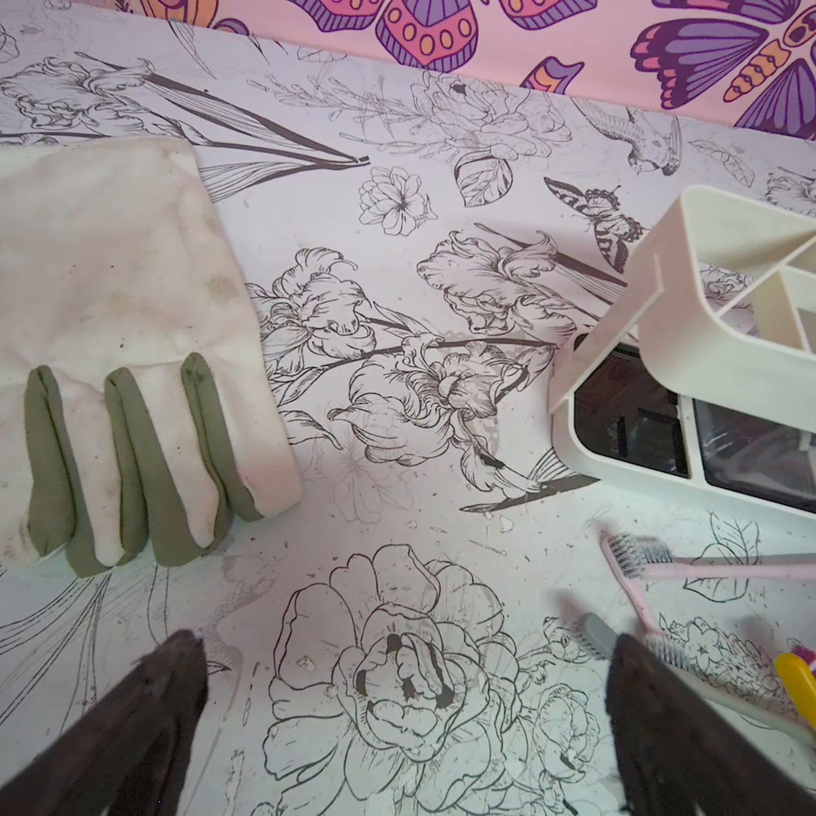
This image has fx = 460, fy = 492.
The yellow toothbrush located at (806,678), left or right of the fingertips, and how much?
Right: 0.176 meters.
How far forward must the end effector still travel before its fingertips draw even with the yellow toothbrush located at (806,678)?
Around 0.065 meters.
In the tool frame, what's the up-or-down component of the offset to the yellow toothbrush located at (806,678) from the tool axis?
Down: 0.105 meters.
